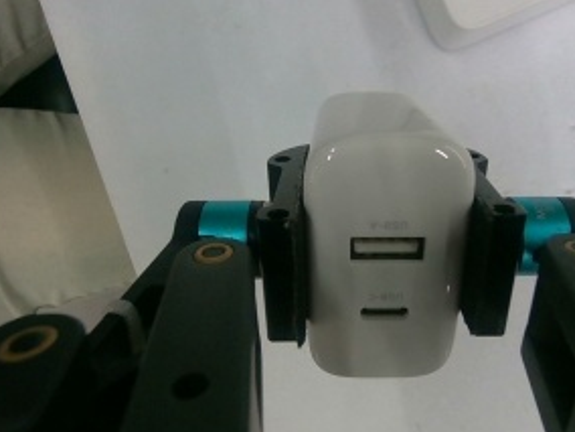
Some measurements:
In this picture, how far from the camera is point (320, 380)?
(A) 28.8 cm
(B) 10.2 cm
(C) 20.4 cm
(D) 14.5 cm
C
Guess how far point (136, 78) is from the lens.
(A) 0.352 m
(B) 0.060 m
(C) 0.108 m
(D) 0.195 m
D
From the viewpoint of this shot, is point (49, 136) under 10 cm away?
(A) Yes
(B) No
B
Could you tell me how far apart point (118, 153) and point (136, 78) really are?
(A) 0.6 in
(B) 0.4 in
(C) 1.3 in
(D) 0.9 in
C
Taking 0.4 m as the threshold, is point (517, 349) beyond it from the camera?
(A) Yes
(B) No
B
